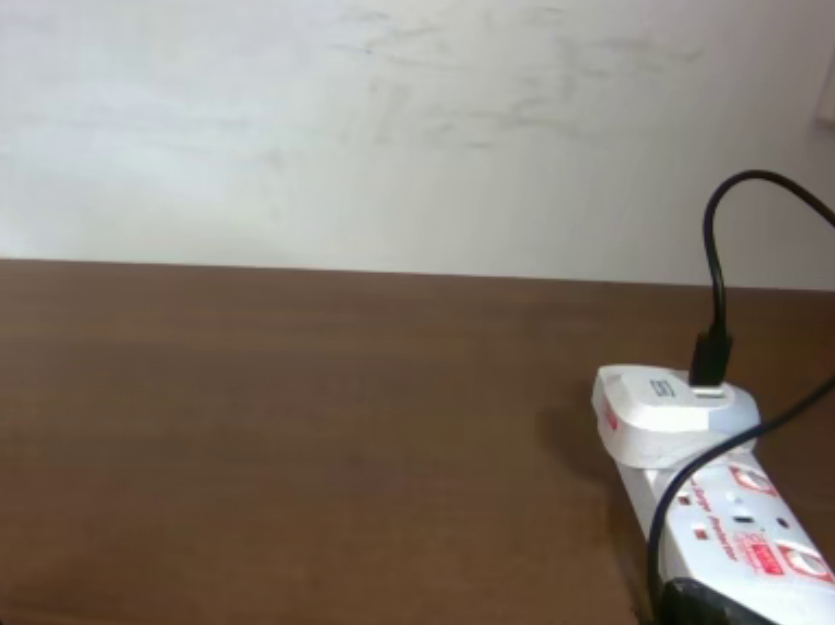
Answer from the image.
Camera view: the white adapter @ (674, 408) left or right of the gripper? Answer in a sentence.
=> With respect to the fingers, the white adapter @ (674, 408) is located on the right.
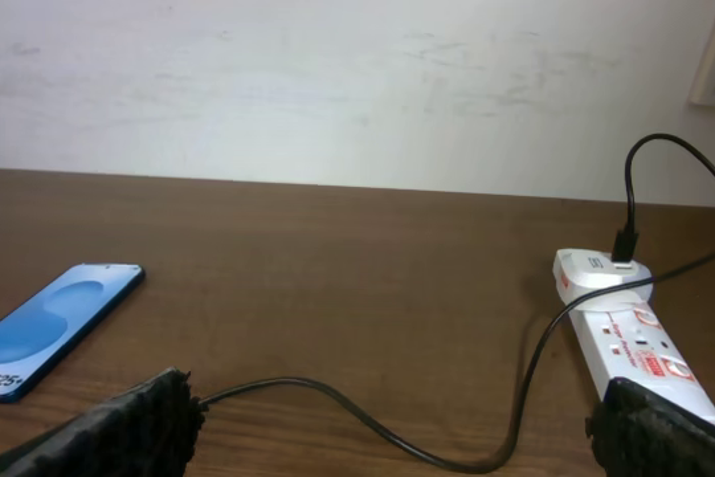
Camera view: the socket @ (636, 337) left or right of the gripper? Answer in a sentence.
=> With respect to the fingers, the socket @ (636, 337) is located on the right.
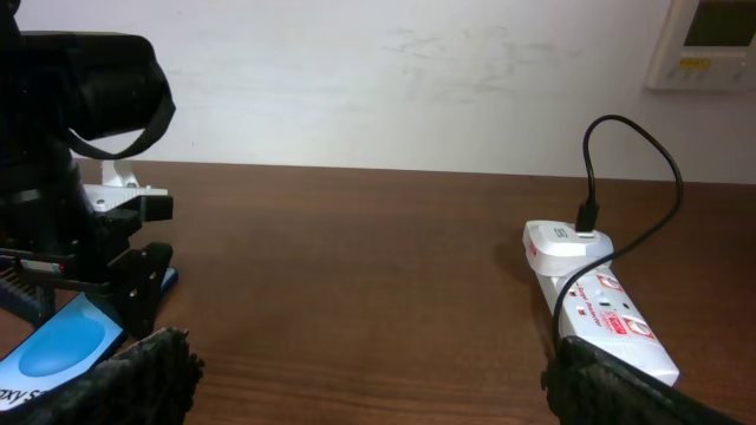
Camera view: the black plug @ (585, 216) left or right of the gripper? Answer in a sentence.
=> With respect to the fingers, the black plug @ (585, 216) is located on the right.
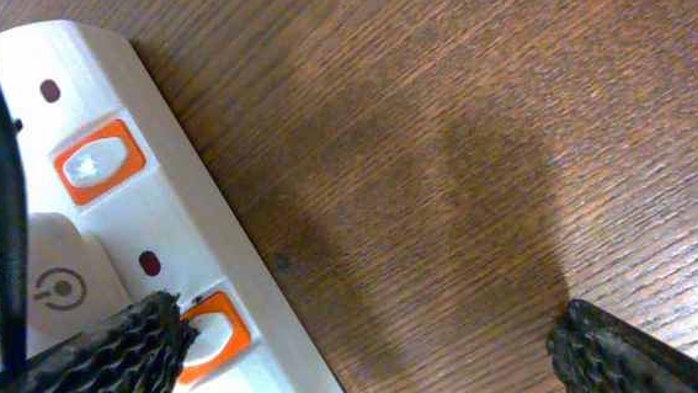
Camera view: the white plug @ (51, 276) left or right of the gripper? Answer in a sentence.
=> With respect to the fingers, the white plug @ (51, 276) is located on the left.
